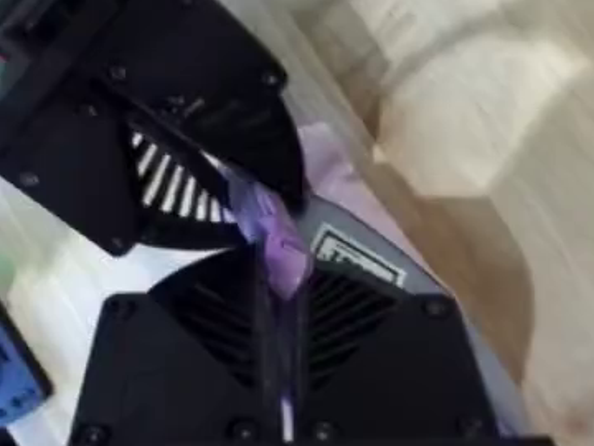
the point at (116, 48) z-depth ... 6.9 in
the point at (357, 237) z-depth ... 9.0 in
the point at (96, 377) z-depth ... 5.7 in
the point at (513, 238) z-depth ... 10.7 in
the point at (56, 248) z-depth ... 15.1 in
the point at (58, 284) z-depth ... 15.4 in
